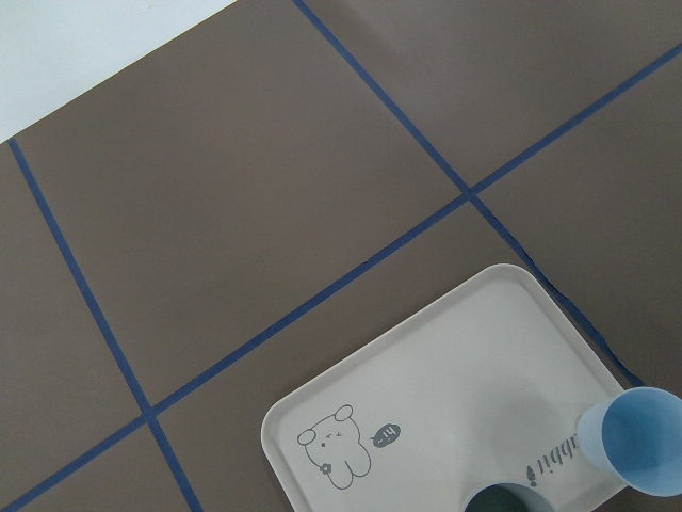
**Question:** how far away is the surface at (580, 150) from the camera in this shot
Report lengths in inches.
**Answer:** 21.1in

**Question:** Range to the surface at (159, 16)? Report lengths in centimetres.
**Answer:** 78.9cm

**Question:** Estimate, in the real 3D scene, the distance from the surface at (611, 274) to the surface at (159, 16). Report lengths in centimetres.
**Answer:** 75.0cm

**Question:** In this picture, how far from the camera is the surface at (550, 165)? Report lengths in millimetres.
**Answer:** 535mm

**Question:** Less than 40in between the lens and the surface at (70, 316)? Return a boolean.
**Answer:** true

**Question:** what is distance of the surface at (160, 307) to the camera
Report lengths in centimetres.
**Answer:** 52.7cm

